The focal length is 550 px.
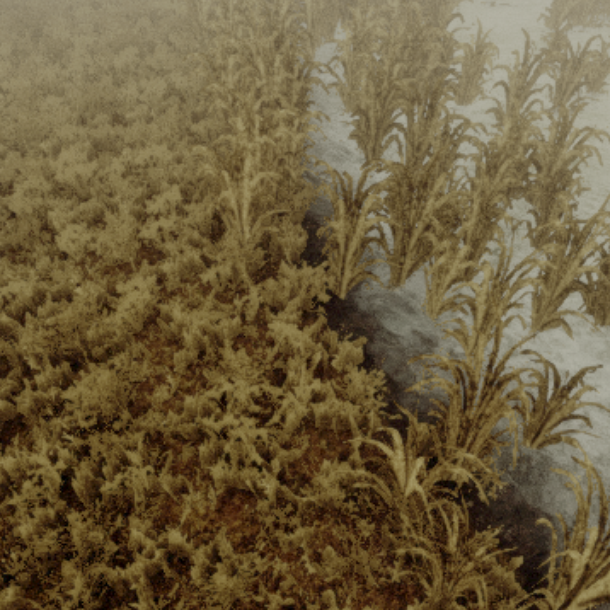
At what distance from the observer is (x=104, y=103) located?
9047mm

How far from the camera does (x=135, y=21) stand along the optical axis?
1234 centimetres

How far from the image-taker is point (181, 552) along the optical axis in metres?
4.74

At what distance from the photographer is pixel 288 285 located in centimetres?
622

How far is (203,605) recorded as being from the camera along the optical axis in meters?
4.58

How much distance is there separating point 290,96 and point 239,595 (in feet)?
20.0

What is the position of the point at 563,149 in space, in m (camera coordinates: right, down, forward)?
(3.17, -1.96, 6.68)

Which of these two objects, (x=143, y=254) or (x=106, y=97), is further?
(x=106, y=97)

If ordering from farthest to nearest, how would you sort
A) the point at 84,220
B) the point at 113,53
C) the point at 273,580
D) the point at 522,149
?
the point at 113,53, the point at 84,220, the point at 522,149, the point at 273,580

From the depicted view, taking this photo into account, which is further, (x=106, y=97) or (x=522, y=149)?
(x=106, y=97)

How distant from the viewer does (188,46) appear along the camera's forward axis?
1076 cm

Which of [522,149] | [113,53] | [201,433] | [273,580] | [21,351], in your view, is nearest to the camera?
[273,580]

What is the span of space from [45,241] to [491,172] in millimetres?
5684

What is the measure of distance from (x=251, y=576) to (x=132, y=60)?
30.5ft

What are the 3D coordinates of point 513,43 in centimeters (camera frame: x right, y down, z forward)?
(472, -595, 1181)

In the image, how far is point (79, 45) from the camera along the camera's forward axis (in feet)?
35.6

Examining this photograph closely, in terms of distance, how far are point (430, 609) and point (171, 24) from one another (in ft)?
37.8

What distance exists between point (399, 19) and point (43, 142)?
7.01 metres

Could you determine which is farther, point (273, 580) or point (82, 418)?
point (82, 418)

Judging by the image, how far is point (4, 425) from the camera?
220 inches

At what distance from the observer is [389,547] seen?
4735 millimetres

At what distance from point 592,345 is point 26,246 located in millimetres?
6722

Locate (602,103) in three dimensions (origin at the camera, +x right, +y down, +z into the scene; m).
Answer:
(5.57, -3.84, 10.08)
